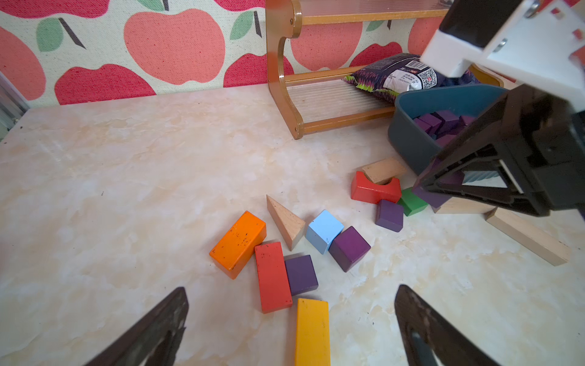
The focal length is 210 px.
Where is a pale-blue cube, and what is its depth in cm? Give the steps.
Pixel: (323, 231)
Edge pixels: (311, 244), (336, 219)
Apparent span = √((336 − 311)² + (244 − 219)²) = 35 px
Physical span ≈ 3.9 cm
Depth = focal length × physical span / apparent span = 210 × 3.9 / 35 = 23.4 cm
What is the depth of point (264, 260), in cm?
21.8
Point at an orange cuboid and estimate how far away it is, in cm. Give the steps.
Pixel: (239, 244)
Edge pixels: (225, 233), (253, 254)
Apparent span = √((253 − 225)² + (254 − 233)²) = 35 px
Physical span ≈ 3.6 cm
Depth = focal length × physical span / apparent span = 210 × 3.6 / 35 = 21.6 cm
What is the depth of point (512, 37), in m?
0.106
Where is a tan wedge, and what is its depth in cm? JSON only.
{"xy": [284, 223], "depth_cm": 23.1}
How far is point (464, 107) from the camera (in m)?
0.382
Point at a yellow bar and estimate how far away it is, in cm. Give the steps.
Pixel: (311, 332)
Edge pixels: (296, 332), (329, 332)
Apparent span = 329 − 296 = 33 px
Physical span ≈ 2.9 cm
Depth = focal length × physical span / apparent span = 210 × 2.9 / 33 = 18.5 cm
